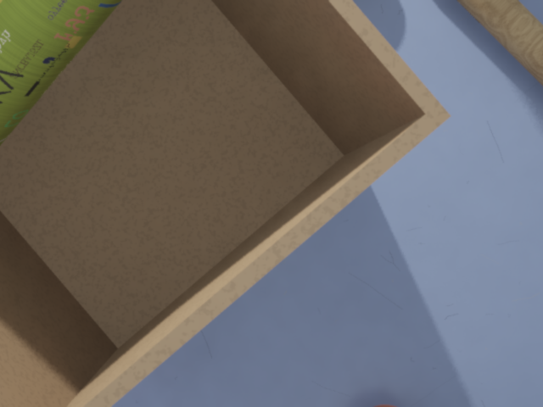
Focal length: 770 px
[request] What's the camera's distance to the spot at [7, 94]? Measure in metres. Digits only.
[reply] 0.365
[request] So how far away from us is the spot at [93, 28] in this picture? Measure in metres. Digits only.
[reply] 0.354
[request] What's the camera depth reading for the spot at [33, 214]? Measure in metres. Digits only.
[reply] 0.481
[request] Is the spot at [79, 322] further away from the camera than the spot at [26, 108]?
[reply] yes
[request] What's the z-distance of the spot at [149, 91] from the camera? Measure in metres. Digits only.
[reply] 0.484
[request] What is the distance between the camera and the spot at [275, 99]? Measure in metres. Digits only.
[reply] 0.487
